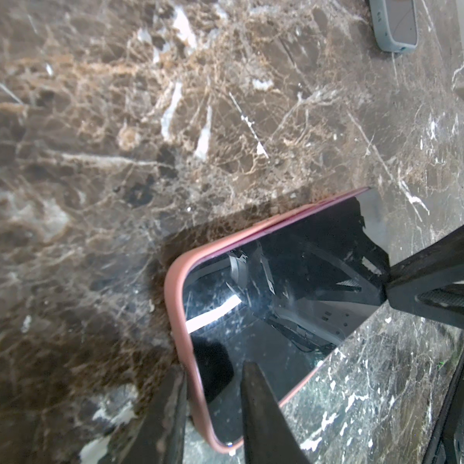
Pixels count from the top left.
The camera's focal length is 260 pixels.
From the hand's current position, the light blue case @ (388, 44) is to the right.
Only counting the approach direction, the light blue case @ (388, 44) is forward of the fingertip plane by 19.4 centimetres.
The forward distance from the fingertips along the approach axis to the pink phone case @ (195, 256) is 1.6 centimetres.
The sideways correction needed to align the end effector with the pink phone case @ (195, 256) is 0.6 centimetres to the left.
